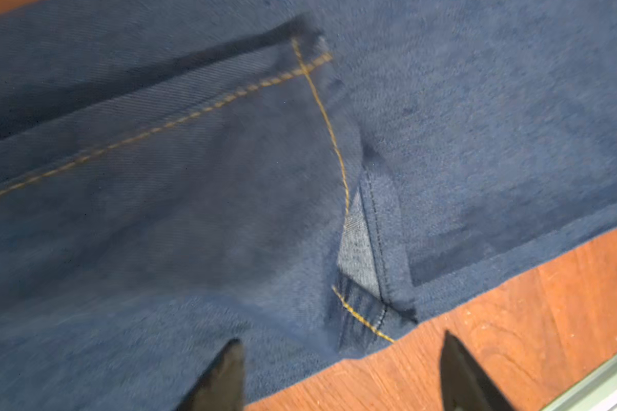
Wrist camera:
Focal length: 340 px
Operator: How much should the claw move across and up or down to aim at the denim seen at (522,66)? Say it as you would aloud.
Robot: Ten centimetres to the right / four centimetres up.
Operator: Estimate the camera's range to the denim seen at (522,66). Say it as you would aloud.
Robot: Nineteen centimetres.
